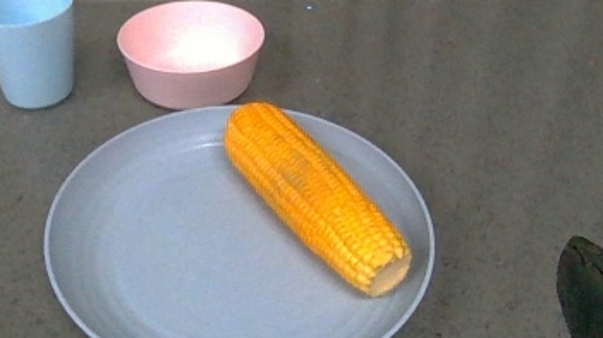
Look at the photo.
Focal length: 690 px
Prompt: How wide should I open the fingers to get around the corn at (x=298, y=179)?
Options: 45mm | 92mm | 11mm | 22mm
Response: 45mm

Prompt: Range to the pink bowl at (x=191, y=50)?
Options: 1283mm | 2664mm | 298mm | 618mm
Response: 618mm

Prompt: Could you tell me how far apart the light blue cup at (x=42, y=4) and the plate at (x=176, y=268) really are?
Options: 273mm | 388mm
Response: 273mm

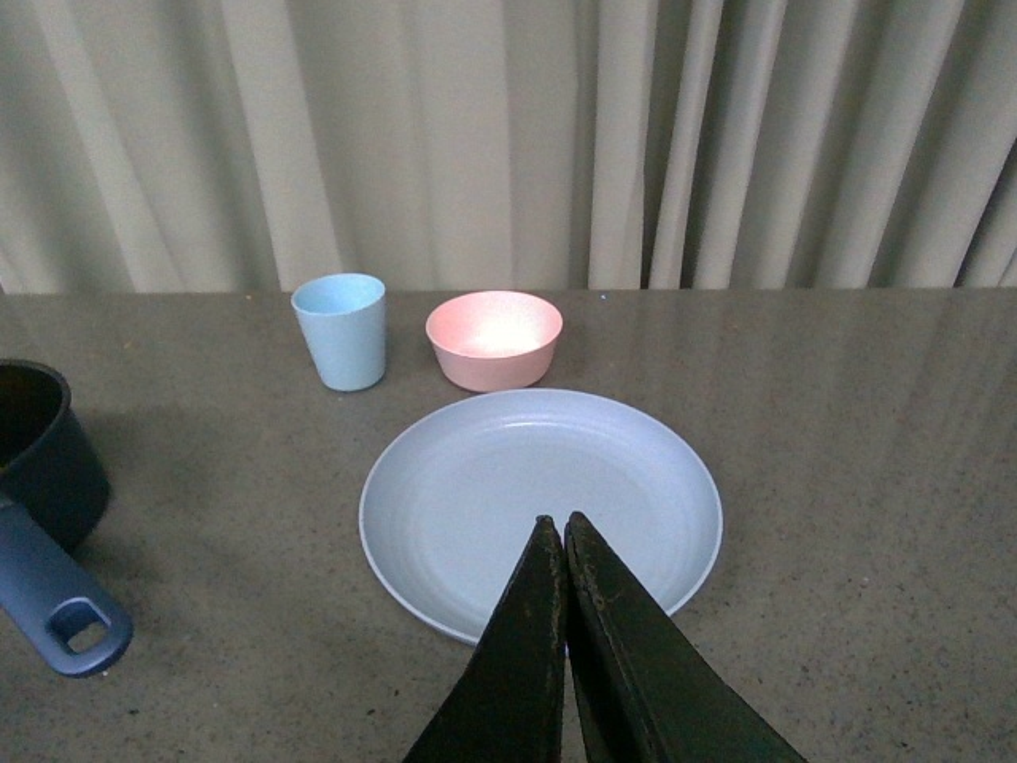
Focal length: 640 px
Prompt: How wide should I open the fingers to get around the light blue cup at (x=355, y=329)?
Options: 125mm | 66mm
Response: 66mm

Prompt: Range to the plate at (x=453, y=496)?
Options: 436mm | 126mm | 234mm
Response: 436mm

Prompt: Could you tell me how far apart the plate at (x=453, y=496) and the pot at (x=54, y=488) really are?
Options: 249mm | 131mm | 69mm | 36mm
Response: 249mm

